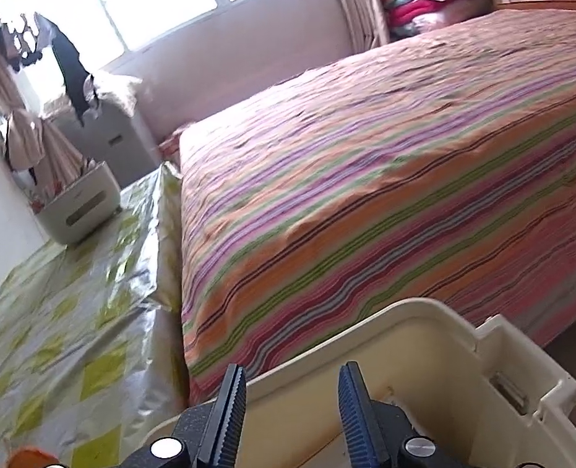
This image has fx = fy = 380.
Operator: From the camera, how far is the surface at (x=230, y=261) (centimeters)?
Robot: 36.7
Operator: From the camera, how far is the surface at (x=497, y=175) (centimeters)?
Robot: 37.1
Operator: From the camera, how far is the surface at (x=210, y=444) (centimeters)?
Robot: 7.7
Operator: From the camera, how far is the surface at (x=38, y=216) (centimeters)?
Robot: 72.0
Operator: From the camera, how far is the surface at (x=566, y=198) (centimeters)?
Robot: 40.3
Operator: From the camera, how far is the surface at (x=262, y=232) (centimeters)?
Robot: 38.0
